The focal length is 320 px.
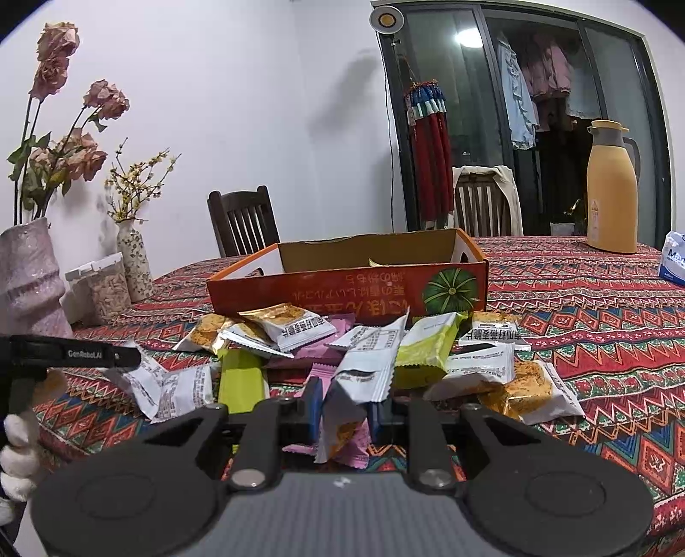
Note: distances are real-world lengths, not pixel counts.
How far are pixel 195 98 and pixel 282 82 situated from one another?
87.7 centimetres

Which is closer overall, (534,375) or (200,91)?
(534,375)

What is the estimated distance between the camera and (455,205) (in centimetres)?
159.6

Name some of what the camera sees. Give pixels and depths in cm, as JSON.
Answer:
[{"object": "orange cardboard box", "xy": [347, 296], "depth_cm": 33.1}, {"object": "lime-green packet", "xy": [424, 347], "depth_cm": 22.7}]

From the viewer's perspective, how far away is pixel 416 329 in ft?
0.902

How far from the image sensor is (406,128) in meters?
1.577

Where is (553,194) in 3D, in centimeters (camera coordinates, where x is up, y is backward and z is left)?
(132.1, -291.7, -242.0)

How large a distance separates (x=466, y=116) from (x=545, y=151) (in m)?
1.779

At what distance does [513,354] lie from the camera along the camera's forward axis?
8.39 inches

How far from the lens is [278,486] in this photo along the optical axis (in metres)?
0.053

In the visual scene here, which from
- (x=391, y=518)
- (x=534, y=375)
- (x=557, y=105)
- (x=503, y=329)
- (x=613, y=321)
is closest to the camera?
(x=391, y=518)

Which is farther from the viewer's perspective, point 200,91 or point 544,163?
point 544,163

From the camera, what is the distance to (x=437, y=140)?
4.641 ft

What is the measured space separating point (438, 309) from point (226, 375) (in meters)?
0.213

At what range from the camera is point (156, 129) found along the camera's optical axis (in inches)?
28.99

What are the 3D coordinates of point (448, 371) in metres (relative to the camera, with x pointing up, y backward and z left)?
(-0.042, -0.205, -0.071)

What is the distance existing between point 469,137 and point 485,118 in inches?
7.80

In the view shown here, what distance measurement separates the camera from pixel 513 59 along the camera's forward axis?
175.5cm
